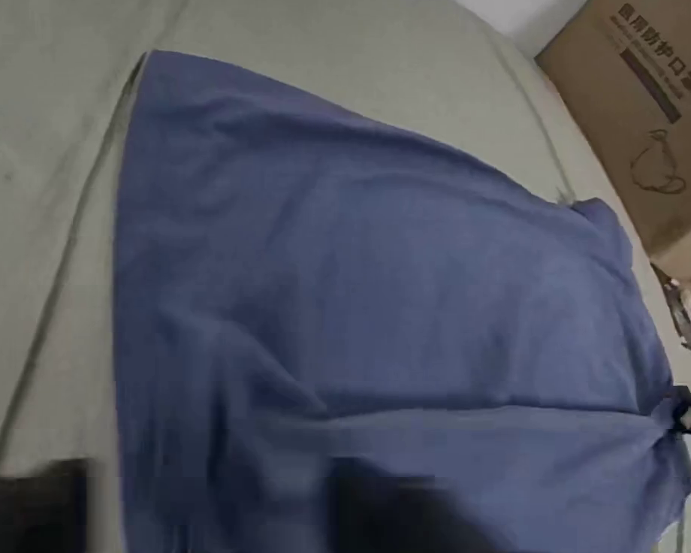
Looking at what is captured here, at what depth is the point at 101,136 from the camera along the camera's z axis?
0.577ft

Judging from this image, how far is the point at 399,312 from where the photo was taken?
221 mm

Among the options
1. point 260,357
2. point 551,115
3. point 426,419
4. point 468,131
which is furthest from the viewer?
point 551,115

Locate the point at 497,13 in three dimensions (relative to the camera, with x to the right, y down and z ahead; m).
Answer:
(0.417, -0.620, 0.906)

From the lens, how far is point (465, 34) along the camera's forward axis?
2.209 feet

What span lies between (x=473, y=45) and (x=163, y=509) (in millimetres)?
772

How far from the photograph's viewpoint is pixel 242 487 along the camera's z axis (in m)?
0.134

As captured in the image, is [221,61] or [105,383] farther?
[221,61]

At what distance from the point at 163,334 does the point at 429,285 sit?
147 mm

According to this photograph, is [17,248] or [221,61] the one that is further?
[221,61]

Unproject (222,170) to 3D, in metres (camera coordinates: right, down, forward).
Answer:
(-0.060, -0.054, 0.204)

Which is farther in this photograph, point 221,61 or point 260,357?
point 221,61

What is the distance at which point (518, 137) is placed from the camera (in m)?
0.512

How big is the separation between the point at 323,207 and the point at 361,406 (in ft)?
0.348

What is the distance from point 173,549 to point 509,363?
0.706ft

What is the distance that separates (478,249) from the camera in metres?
0.269

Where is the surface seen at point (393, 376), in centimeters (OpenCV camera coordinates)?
(2.4, 4.7, 20.2)

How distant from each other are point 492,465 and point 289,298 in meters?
0.145

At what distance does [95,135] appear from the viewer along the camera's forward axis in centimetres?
17.4

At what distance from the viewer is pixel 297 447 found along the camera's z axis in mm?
155

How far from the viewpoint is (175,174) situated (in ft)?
0.613

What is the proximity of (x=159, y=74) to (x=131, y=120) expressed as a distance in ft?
0.154

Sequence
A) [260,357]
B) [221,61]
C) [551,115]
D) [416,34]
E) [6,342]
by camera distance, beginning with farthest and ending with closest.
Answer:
[551,115], [416,34], [221,61], [260,357], [6,342]
